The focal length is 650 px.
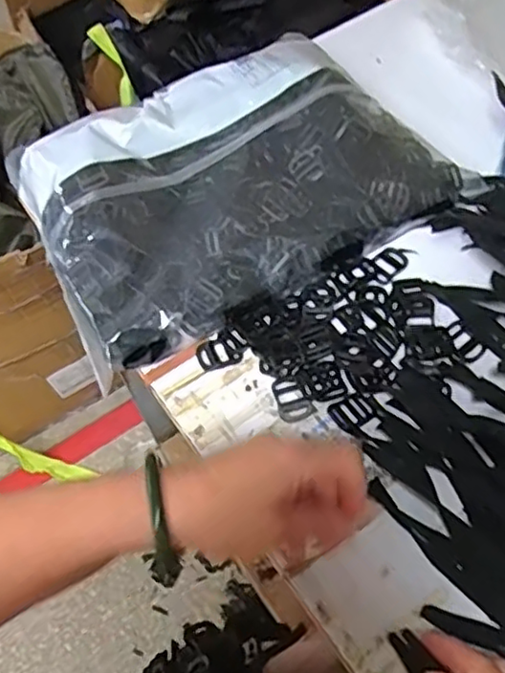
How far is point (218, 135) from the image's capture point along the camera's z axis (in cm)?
60.0

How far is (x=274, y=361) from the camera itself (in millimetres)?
511

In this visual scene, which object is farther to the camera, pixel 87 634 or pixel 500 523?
pixel 87 634

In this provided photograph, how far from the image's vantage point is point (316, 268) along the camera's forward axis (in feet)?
1.79

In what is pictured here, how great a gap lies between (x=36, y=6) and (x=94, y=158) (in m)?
0.96

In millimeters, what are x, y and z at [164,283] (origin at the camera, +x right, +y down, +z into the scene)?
(-72, -44, 533)

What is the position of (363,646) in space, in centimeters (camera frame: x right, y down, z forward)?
(7.2, 20.0, 41.7)

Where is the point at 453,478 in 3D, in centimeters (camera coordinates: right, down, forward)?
(14.3, 10.1, 45.8)

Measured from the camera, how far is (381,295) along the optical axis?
550mm

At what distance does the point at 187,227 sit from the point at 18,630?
0.88 metres

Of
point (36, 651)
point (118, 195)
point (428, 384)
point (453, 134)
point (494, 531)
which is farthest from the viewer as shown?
point (36, 651)

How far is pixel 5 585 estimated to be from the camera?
346 mm

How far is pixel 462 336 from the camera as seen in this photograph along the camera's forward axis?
525mm

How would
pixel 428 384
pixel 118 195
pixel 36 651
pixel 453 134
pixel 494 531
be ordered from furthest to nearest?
pixel 36 651, pixel 453 134, pixel 118 195, pixel 428 384, pixel 494 531

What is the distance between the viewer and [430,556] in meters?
0.44

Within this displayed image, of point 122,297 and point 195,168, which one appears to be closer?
point 122,297

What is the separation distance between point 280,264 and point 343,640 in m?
0.28

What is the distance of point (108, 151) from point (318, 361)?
25.9 centimetres

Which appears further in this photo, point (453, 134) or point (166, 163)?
point (453, 134)

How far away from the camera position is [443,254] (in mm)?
577

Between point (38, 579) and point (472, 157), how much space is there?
0.58 m

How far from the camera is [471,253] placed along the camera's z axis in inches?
22.64

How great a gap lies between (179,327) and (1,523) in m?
0.23
